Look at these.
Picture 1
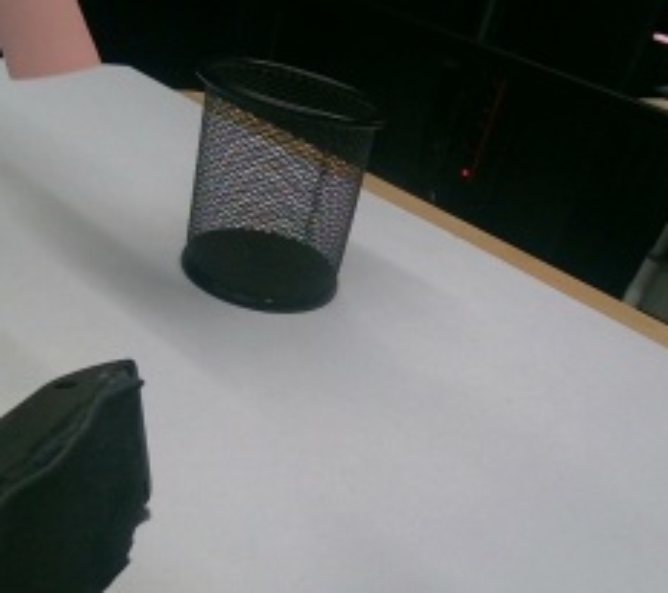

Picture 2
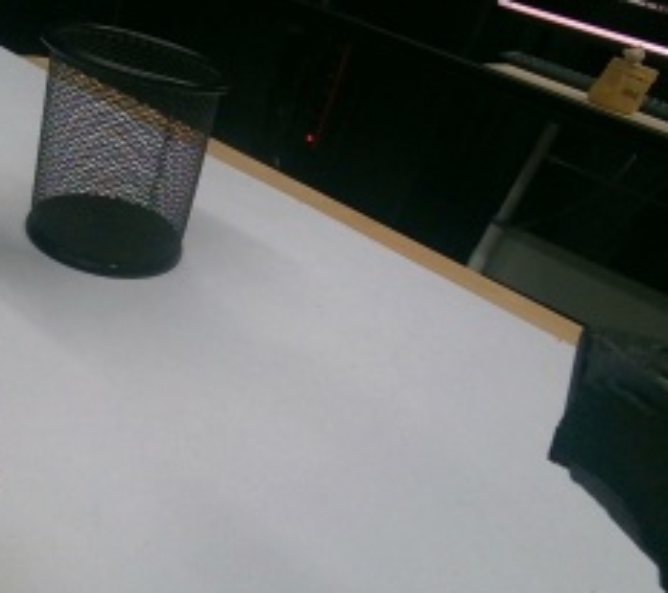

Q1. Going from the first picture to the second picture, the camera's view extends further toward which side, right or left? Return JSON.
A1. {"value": "right"}

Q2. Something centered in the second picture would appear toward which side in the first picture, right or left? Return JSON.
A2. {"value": "right"}

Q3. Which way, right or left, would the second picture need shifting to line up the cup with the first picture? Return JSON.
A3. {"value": "right"}

